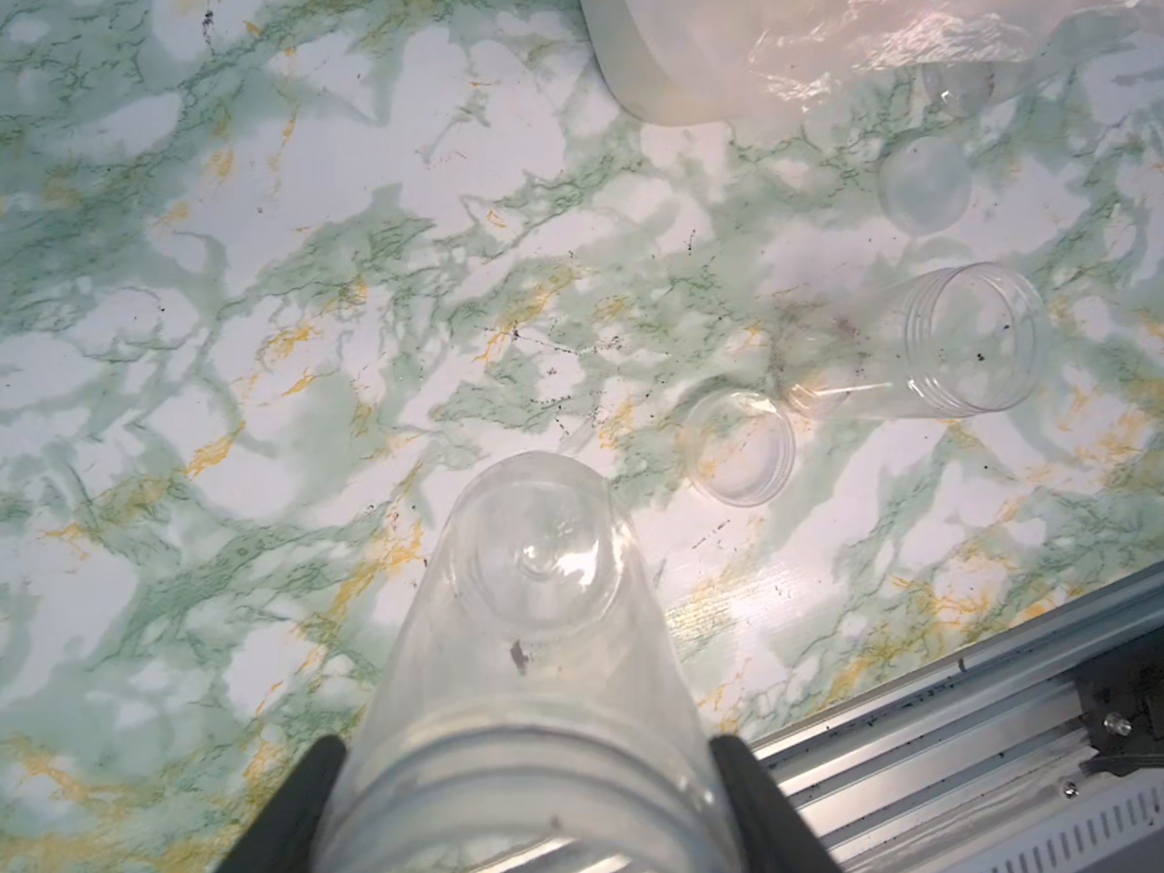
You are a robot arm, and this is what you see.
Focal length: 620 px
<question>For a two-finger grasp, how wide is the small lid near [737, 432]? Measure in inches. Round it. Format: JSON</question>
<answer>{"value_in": 3}</answer>
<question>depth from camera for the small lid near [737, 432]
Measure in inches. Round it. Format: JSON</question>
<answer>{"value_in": 15}</answer>
